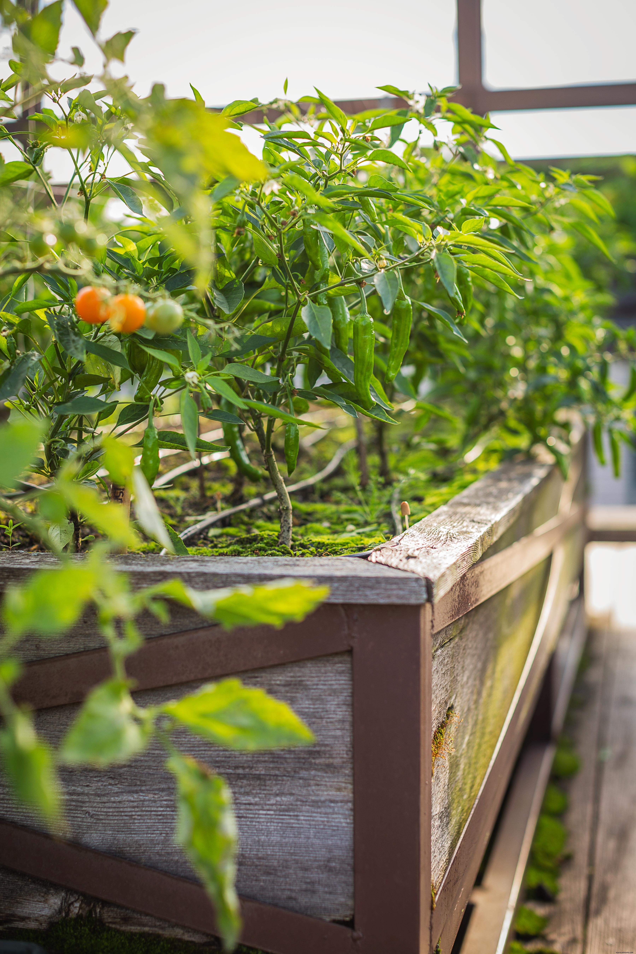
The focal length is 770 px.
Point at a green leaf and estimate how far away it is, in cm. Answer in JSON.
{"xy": [249, 602], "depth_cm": 36.3}
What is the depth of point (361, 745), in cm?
51.1
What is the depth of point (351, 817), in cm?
52.1
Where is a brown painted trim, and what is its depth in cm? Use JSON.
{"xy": [191, 655], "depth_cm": 52.6}
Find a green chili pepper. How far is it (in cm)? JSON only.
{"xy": [363, 354], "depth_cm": 57.1}
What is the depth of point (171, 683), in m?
0.53
